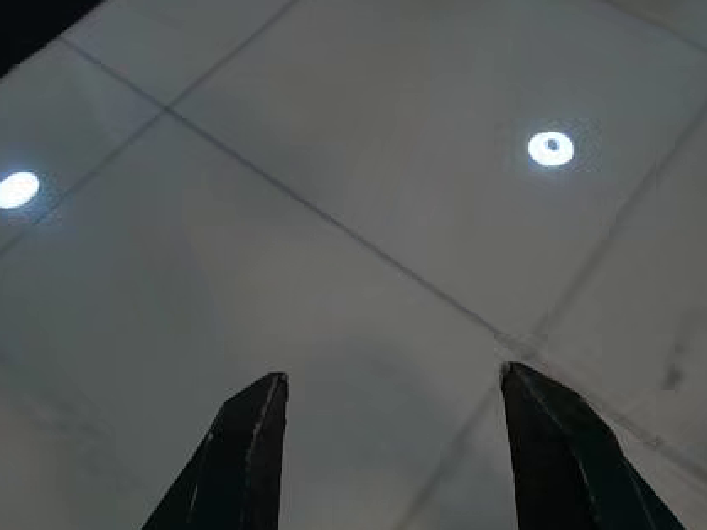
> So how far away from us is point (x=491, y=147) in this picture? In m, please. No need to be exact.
Somewhere near 0.90 m.
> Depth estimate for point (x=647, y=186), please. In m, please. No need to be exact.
Maybe 0.86 m.
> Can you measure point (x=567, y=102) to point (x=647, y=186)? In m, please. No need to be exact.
That's roughly 0.16 m.
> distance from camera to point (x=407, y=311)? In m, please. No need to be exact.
It's roughly 0.78 m from the lens.
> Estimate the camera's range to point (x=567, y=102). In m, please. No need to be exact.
Looks like 0.94 m.
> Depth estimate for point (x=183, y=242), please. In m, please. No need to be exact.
Maybe 0.84 m.
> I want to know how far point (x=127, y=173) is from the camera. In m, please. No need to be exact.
Its depth is about 0.90 m.
